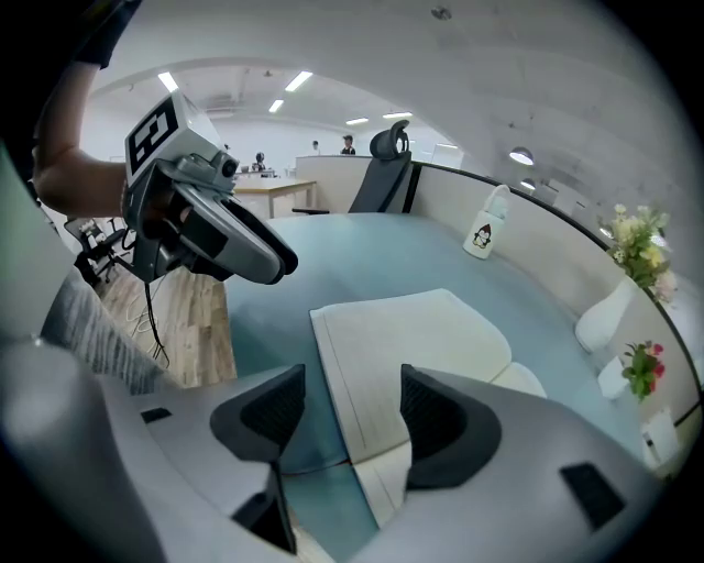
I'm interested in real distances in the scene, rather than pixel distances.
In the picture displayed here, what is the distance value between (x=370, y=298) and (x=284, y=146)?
5748 millimetres

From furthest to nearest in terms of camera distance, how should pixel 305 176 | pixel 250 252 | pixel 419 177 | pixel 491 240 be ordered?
pixel 305 176 > pixel 419 177 > pixel 491 240 > pixel 250 252

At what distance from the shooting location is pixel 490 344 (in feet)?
0.541

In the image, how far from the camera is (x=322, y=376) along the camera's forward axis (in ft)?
0.430

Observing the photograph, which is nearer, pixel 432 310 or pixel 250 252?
pixel 250 252

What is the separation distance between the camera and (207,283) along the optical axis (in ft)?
3.851

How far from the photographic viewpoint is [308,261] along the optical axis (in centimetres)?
27.1

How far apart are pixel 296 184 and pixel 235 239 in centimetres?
136.9

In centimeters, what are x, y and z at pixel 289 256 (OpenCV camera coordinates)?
(-6.0, -2.8, 15.5)

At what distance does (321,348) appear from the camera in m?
0.149

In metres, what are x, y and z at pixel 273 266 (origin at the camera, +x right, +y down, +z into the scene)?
(-0.054, -0.013, 0.109)

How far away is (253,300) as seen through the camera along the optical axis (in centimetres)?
18.6

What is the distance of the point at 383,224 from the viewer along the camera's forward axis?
49.0cm

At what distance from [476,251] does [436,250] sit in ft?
0.477

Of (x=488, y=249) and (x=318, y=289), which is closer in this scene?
(x=318, y=289)

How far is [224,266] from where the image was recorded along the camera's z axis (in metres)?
0.097

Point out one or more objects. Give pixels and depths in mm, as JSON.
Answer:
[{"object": "notebook", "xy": [403, 346], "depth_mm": 158}]

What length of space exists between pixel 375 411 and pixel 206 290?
156.7 centimetres
